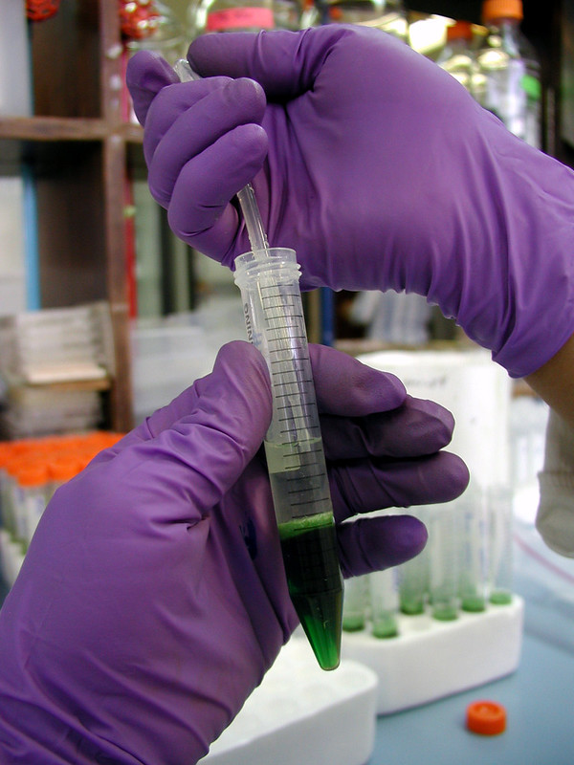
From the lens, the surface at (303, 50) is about 0.322 metres away.
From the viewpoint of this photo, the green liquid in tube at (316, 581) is 0.282 metres away.
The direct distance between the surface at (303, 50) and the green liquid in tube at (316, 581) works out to 0.166 metres.
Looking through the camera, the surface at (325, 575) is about 0.283 metres away.
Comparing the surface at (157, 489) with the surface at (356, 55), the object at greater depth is the surface at (356, 55).
